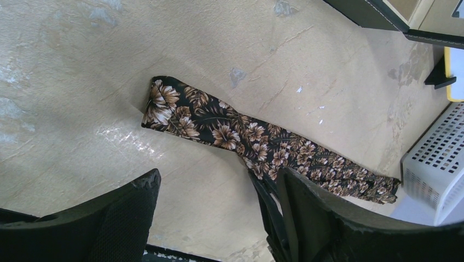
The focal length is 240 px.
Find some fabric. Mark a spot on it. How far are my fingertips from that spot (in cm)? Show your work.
Where the fingertips would meet: pixel (223, 173), depth ≈ 14.8 cm
Fabric: pixel (186, 114), depth ≈ 18.6 cm
Ahead = object depth - fingertip depth = 18.6 - 14.8 = 3.8 cm
Right of the fingertips ≈ -3.1 cm
Down from the fingertips ≈ -4.0 cm
Distance = √(ahead² + right² + down²) = √(3.8² + (-3.1)² + (-4.0)²) = 6.3 cm
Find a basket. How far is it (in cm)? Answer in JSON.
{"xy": [432, 163], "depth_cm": 48.8}
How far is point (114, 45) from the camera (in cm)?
14.6
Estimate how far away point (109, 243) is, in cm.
8.8
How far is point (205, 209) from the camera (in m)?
0.26
